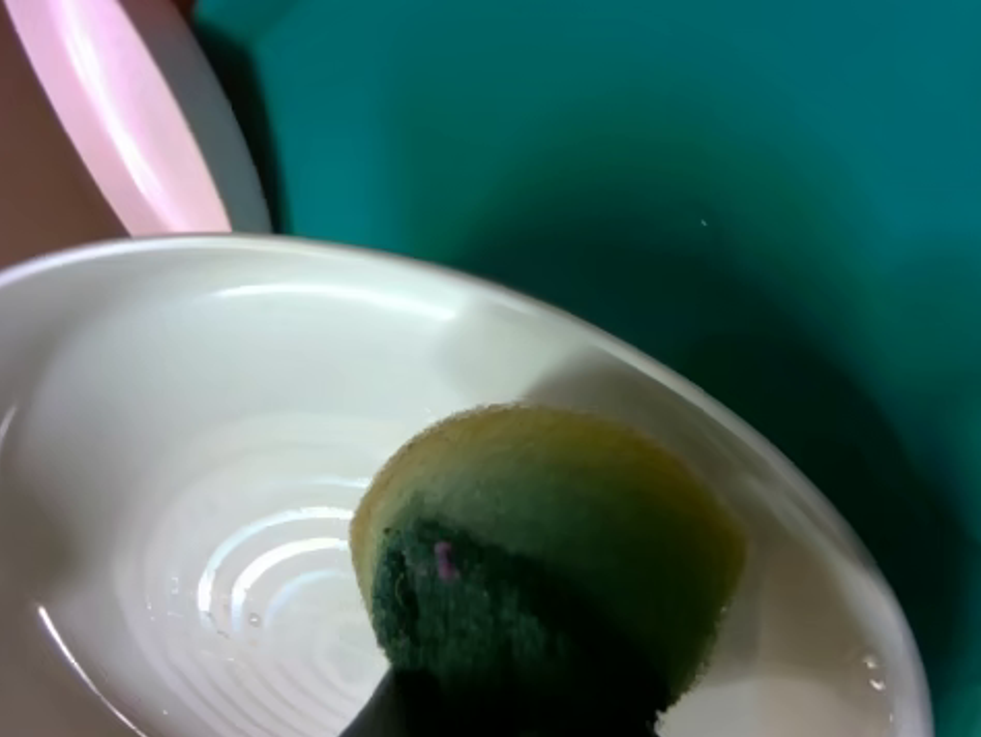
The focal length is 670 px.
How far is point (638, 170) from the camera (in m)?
0.120
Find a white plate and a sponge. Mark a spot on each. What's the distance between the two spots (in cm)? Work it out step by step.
White plate: pixel (135, 415), depth ~ 10.9 cm
Sponge: pixel (549, 541), depth ~ 6.5 cm
Gap in the image plane ~ 6.5 cm
Depth gap = 10.9 - 6.5 = 4.4 cm
Total distance = sqrt(gap in the image plane**2 + depth gap**2) = sqrt(6.5**2 + 4.4**2) = 7.8 cm
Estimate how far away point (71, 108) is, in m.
0.337
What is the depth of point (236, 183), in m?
0.237
